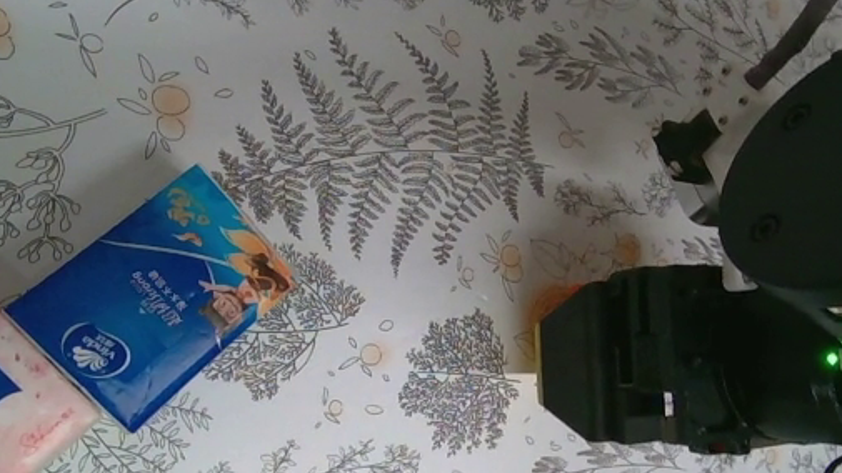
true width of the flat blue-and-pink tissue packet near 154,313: 5 cm
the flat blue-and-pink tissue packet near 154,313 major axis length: 7 cm
